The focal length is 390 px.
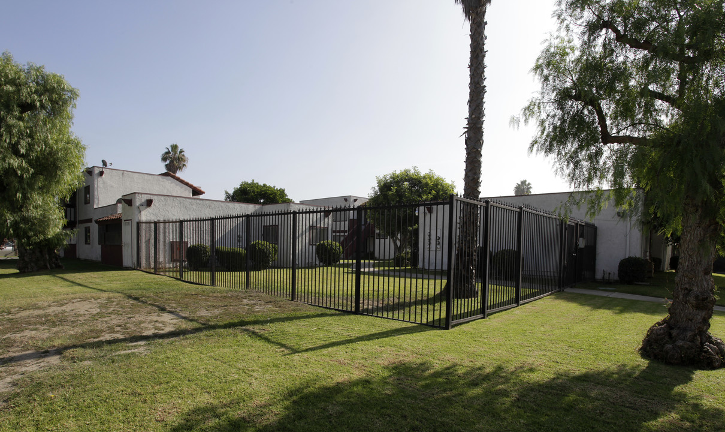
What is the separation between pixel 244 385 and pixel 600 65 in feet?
19.2

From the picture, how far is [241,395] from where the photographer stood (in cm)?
374

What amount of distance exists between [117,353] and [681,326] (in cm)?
738

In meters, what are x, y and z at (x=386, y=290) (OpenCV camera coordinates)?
(0.73, 2.24, 11.73)

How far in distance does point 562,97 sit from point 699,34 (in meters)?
1.62

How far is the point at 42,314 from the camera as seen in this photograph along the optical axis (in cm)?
764

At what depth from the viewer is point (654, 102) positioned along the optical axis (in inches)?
193

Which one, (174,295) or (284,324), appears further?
(174,295)

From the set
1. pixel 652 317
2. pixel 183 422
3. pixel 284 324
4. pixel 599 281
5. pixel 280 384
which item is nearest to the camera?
pixel 183 422

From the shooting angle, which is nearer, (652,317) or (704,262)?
(704,262)

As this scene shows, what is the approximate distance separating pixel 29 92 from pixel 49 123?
4.23 ft

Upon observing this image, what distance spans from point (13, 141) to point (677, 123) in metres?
19.4

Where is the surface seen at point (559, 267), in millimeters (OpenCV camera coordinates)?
(5940, 1564, 11797)

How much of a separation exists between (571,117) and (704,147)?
172 centimetres

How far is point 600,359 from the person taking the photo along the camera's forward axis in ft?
16.8

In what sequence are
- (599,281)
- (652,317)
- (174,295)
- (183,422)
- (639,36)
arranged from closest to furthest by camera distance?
(183,422)
(639,36)
(652,317)
(174,295)
(599,281)

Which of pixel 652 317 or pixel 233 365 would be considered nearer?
pixel 233 365

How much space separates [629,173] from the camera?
16.2 ft

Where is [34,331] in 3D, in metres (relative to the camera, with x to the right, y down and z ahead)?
(-5.29, 1.86, 6.30)

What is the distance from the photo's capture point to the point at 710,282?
5.00 metres

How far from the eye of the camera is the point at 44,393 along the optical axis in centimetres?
379

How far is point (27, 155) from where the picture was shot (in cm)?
1509

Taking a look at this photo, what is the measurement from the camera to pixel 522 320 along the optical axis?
7.39 meters
